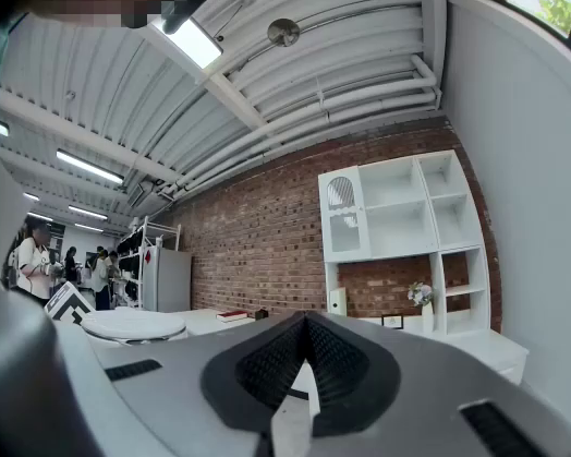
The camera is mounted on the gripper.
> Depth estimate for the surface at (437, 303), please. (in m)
Around 0.733m.
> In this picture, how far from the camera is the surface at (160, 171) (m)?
Roughly 2.642m.
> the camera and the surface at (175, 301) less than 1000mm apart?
Nope
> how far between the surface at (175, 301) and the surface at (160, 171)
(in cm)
It comes to 226.7cm.
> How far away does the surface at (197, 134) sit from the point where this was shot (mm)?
The surface at (197, 134) sits about 2070mm away.
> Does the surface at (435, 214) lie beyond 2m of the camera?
Nope
